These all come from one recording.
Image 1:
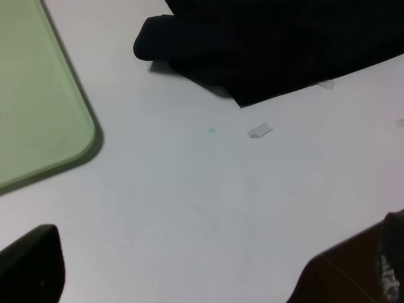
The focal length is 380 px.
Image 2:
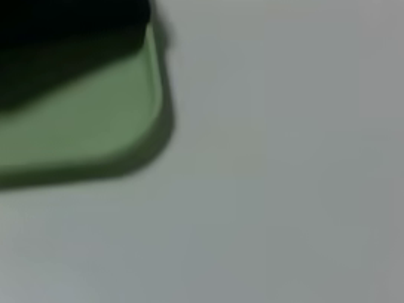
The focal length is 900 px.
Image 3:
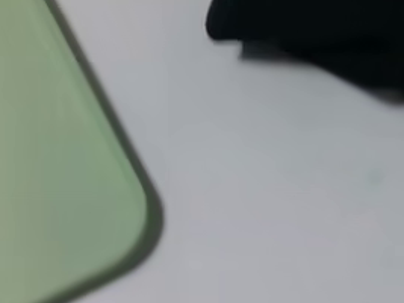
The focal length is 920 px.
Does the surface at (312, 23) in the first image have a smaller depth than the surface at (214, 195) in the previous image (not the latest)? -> No.
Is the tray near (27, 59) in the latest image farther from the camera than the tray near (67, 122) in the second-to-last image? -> Yes.
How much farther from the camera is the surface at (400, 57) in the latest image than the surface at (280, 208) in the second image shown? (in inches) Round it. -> 4 inches.
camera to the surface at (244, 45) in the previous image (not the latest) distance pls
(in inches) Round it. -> 17 inches.
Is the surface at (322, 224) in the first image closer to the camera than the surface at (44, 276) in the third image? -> Yes.
